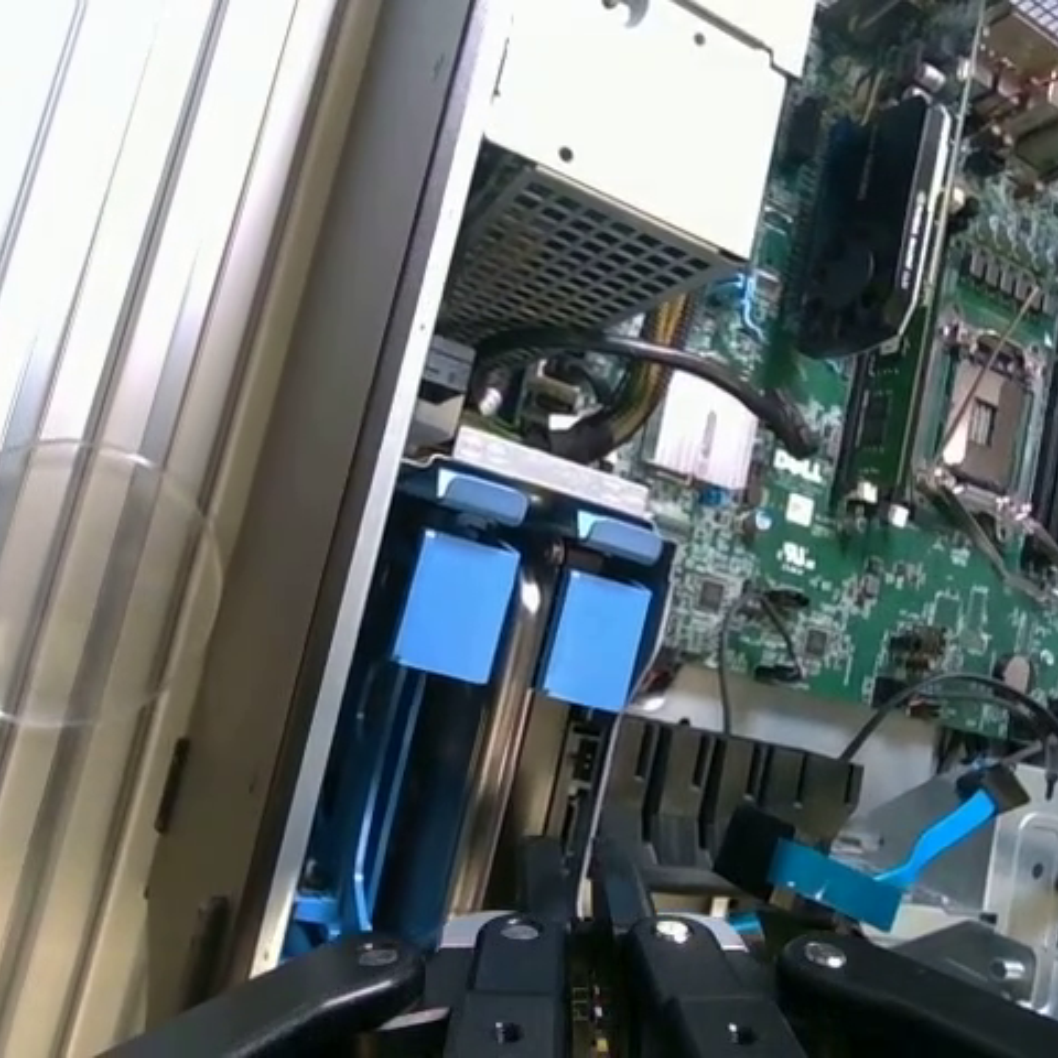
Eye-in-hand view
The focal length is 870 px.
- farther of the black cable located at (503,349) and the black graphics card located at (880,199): the black graphics card
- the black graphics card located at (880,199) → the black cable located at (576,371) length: 135 mm
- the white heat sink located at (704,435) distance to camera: 341 mm
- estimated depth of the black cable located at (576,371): 301 mm
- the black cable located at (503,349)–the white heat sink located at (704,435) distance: 120 mm
